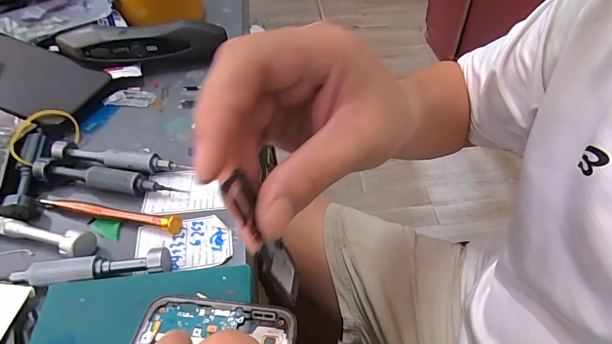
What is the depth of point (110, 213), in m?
0.24
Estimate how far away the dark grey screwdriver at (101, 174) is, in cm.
26.1
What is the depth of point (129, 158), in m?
0.27
